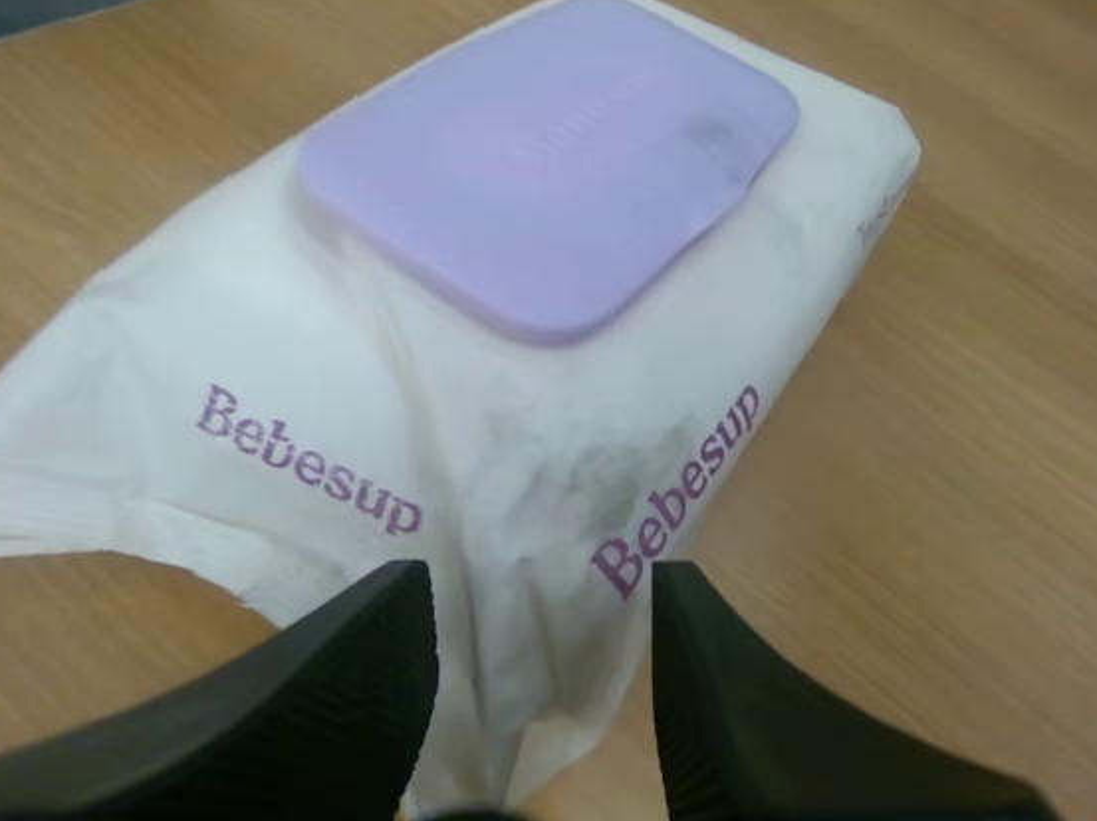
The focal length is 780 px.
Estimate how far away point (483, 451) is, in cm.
12.1
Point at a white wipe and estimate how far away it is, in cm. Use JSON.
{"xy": [256, 411], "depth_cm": 13.1}
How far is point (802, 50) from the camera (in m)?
0.348
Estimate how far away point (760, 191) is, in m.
0.170
